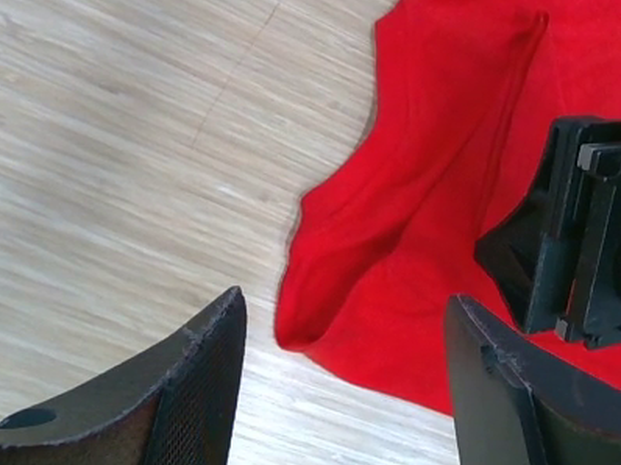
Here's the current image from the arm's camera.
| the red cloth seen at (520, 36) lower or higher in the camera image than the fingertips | higher |
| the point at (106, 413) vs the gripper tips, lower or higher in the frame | lower |
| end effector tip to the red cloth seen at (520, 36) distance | 30.8 cm |
